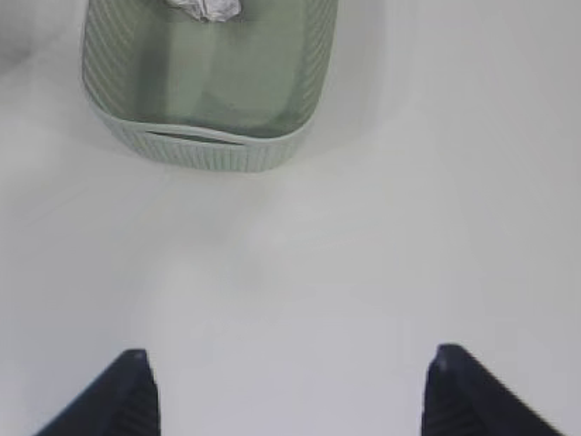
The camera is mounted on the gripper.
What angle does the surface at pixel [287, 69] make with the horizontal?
Approx. 4°.

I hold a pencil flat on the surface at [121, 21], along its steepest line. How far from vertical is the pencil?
Approx. 11°.

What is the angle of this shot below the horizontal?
Approx. 72°.

